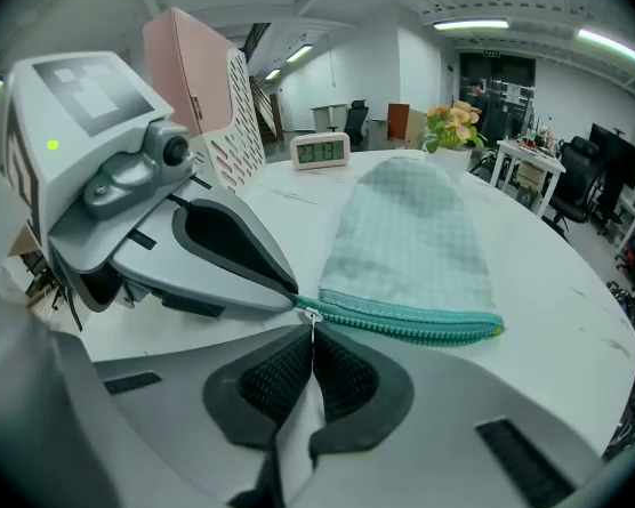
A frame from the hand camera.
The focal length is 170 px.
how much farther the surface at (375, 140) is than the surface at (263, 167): 82.7 inches.
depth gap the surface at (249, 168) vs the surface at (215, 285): 10.1 inches.
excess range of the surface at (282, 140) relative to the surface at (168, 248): 146.5 inches.
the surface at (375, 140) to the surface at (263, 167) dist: 115.5 inches.
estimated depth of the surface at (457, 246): 5.0 inches.
